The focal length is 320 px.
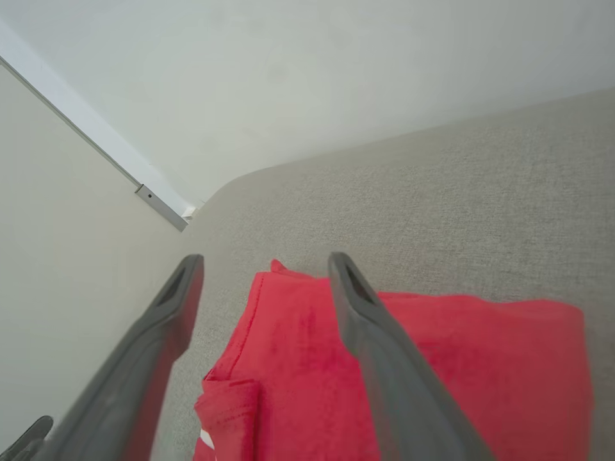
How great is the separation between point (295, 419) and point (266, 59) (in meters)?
0.553

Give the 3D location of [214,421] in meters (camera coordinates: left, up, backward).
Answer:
(0.063, -0.130, -0.199)

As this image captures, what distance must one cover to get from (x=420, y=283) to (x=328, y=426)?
11.3 cm

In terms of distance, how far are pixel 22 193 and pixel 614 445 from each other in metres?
1.236

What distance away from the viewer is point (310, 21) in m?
0.471

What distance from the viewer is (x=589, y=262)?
0.174 m

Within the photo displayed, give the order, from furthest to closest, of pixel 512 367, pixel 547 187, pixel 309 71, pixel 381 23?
1. pixel 309 71
2. pixel 381 23
3. pixel 547 187
4. pixel 512 367

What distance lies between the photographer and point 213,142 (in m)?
0.785

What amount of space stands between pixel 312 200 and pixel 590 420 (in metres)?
0.333

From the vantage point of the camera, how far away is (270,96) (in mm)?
601

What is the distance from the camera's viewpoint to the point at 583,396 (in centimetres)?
12.5

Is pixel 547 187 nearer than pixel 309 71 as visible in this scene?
Yes

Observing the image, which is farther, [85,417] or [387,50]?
[387,50]

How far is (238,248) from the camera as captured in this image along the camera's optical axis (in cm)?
43.9

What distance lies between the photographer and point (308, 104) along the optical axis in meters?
0.576

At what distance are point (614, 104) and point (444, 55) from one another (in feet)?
0.721

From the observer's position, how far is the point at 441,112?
18.93 inches

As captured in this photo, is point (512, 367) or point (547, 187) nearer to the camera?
point (512, 367)

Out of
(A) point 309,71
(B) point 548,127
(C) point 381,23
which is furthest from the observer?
(A) point 309,71

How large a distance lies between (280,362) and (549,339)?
0.469ft

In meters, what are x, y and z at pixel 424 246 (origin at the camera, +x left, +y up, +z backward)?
(-0.087, -0.013, -0.246)

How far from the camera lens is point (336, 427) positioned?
0.514 feet

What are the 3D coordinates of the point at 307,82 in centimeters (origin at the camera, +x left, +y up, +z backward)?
(0.1, 24.5, -54.6)
